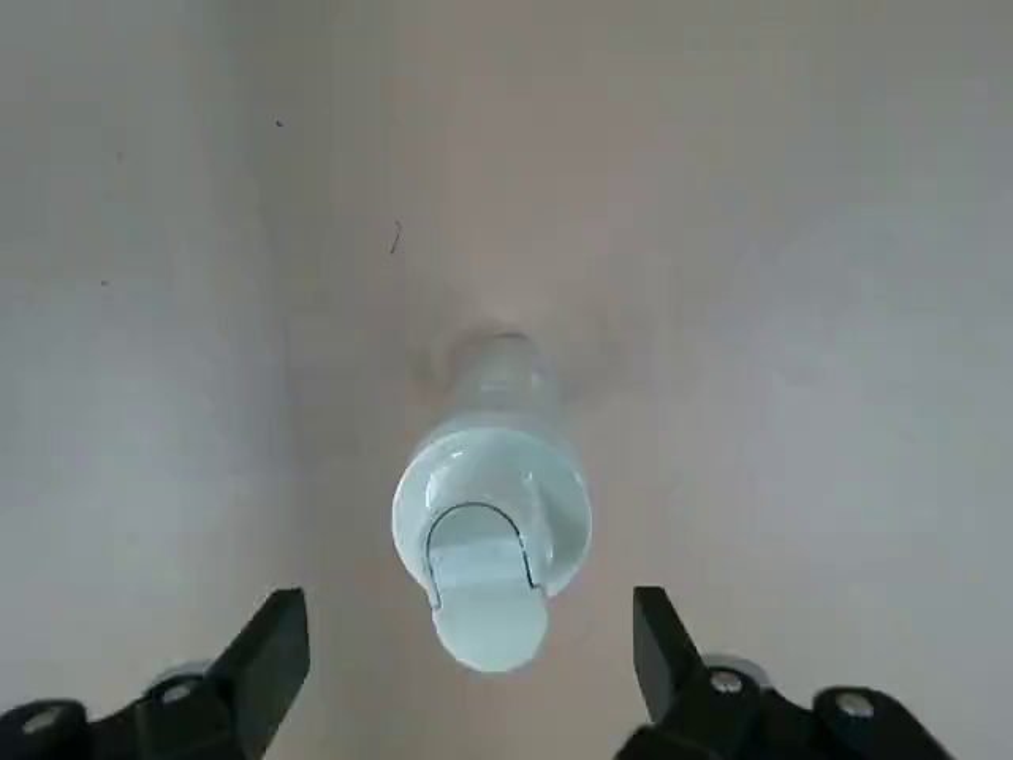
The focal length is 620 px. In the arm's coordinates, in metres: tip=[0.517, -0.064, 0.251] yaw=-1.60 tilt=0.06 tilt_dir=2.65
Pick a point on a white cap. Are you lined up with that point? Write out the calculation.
White cap: at (489, 547)
Spot straight below the gripper: (475, 597)
Offset right in the image ≈ 0.005 m
Offset up in the image ≈ 0.015 m
Image right, in the arm's axes = (cos(yaw), sin(yaw)) = (cos(-1.60), sin(-1.60)) = (-0.029, -1.000)
Image up, in the arm's axes = (-sin(yaw), cos(yaw)) = (1.000, -0.029)
Move = offset right × image right + offset up × image up = 0.005 × (-0.029, -1.000) + 0.015 × (1.000, -0.029) = (0.015, -0.005) m
Target = tip + move = (0.517, -0.064) + (0.015, -0.005) = (0.532, -0.069) m
Length of the move = √(0.015² + (-0.005)²) = 0.016 m
Lined up (within 0.02 m)? 0.016 < 0.02, so yes
